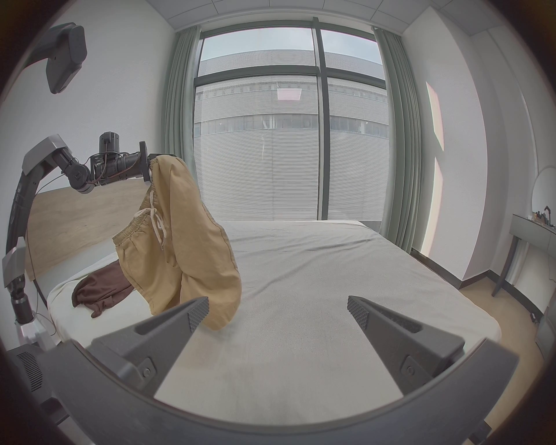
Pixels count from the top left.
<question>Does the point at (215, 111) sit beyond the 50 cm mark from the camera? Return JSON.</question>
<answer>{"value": true}</answer>
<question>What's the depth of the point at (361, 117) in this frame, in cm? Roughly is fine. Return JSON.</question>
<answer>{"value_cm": 125}</answer>
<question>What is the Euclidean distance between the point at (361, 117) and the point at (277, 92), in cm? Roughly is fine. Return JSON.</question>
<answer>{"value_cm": 94}</answer>
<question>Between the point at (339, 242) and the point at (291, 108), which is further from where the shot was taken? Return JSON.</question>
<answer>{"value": "point at (291, 108)"}</answer>
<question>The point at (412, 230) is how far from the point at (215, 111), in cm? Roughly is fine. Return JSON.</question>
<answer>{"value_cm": 257}</answer>
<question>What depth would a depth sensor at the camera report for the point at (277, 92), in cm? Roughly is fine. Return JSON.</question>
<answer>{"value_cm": 130}</answer>
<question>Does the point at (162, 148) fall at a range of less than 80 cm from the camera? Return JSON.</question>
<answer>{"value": false}</answer>
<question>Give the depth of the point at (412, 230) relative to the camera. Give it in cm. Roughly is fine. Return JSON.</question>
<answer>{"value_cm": 134}</answer>
